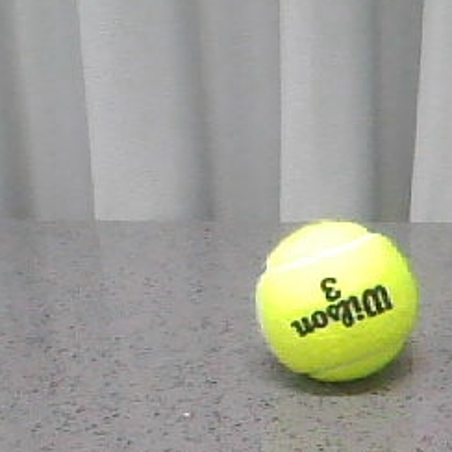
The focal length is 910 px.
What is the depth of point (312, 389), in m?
0.400
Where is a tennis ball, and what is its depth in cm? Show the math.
Pixel: (338, 288)
Opposite edges: (256, 301), (417, 301)
Apparent span = 417 - 256 = 161 px
Physical span ≈ 7.0 cm
Distance from the camera = focal length * physical span / apparent span = 910 * 7.0 / 161 = 39.6 cm
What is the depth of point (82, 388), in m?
0.406
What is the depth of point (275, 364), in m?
0.428
